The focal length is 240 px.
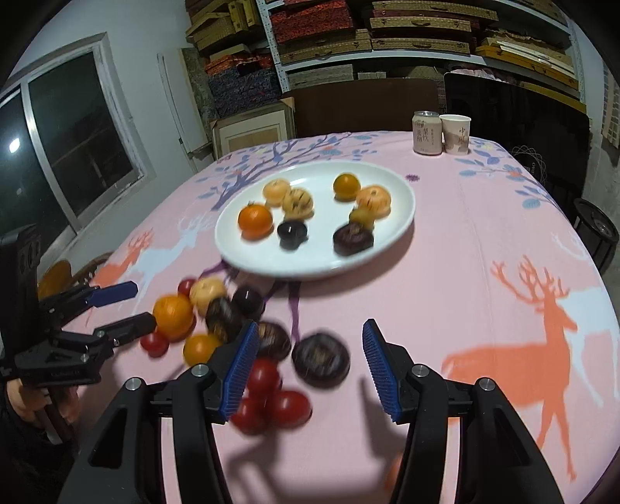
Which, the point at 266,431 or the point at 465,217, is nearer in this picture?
the point at 266,431

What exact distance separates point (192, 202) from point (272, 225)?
0.910 feet

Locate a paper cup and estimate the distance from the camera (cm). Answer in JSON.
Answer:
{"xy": [456, 134], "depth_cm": 37.3}

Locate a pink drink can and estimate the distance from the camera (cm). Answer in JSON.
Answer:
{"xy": [427, 133], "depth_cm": 39.2}

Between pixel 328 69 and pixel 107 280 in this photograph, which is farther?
pixel 328 69

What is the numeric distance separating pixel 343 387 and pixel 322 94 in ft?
4.692

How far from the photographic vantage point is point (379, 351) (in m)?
0.091

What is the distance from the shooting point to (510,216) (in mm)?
242

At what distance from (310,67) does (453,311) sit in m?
1.486

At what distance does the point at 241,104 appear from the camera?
137.1 cm

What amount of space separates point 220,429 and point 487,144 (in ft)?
2.375

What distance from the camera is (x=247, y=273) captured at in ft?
0.898

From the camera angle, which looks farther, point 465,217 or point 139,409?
point 465,217

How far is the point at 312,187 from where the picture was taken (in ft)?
1.227

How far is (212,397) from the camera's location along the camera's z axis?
65mm

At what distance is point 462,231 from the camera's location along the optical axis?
0.808 ft

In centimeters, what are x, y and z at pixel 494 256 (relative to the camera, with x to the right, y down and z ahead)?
(20.2, -0.9, 20.8)

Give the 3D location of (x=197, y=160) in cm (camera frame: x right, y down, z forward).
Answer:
(-82.1, -74.6, 146.1)

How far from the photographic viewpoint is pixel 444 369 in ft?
0.489
